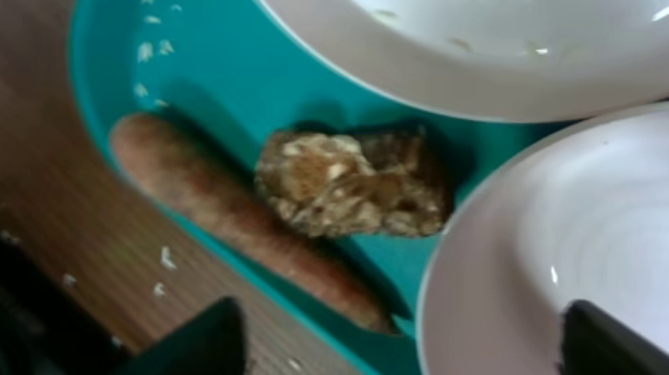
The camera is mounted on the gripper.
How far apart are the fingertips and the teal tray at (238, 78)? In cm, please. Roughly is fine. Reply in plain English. 12cm from the fingertips.
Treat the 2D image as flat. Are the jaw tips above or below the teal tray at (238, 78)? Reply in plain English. In the 2D image, the jaw tips are below the teal tray at (238, 78).
